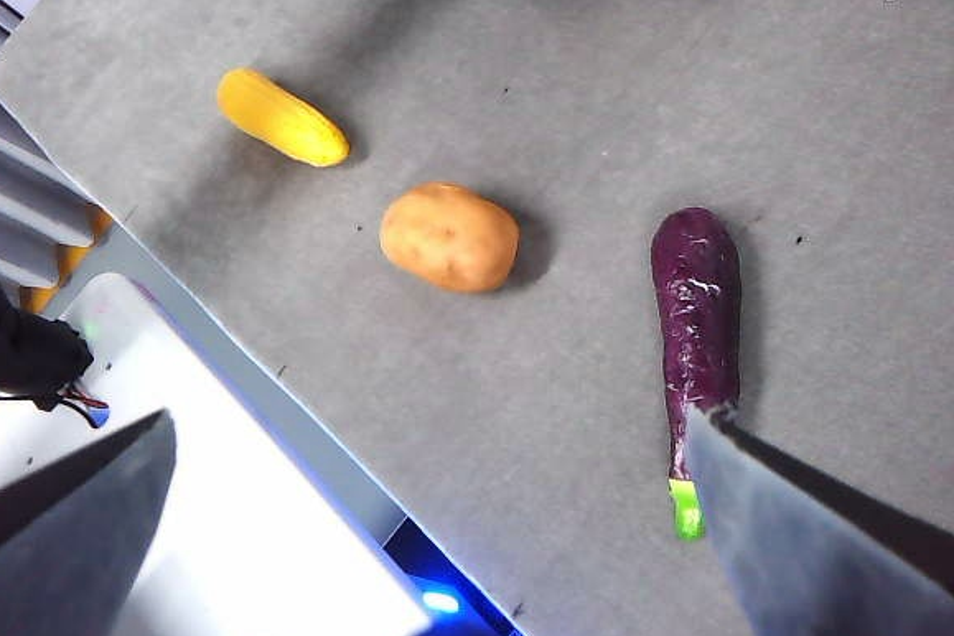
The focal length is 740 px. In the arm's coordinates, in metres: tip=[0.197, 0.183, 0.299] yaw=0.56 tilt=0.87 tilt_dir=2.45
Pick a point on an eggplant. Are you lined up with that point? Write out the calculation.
Eggplant: pixel (694, 249)
Spot straight below the gripper: (636, 564)
Error right in the image ≈ 0.051 m
Error up in the image ≈ 0.149 m
Image right, in the arm's axes = (cos(yaw), sin(yaw)) = (cos(0.56), sin(0.56)) = (0.847, 0.531)
Image up, in the arm's axes = (-sin(yaw), cos(yaw)) = (-0.531, 0.847)
Move = error right · image right + error up · image up = 0.051 · (0.847, 0.531) + 0.149 · (-0.531, 0.847) = (-0.036, 0.153) m
New position = tip + move = (0.197, 0.183) + (-0.036, 0.153) = (0.161, 0.336) m
Distance to move = √((-0.036)² + 0.153²) = 0.157 m
Lined up (within 0.02 m)? 0.157 ≥ 0.02, so no
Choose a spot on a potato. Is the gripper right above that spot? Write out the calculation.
Potato: pixel (448, 236)
Spot straight below the gripper: (636, 564)
Error right in the image ≈ -0.081 m
Error up in the image ≈ 0.176 m
Image right, in the arm's axes = (cos(yaw), sin(yaw)) = (cos(0.56), sin(0.56)) = (0.847, 0.531)
Image up, in the arm's axes = (-sin(yaw), cos(yaw)) = (-0.531, 0.847)
Move = error right · image right + error up · image up = -0.081 · (0.847, 0.531) + 0.176 · (-0.531, 0.847) = (-0.162, 0.106) m
New position = tip + move = (0.197, 0.183) + (-0.162, 0.106) = (0.035, 0.289) m
Distance to move = √((-0.162)² + 0.106²) = 0.194 m
Lined up (within 0.02 m)? 0.194 ≥ 0.02, so no
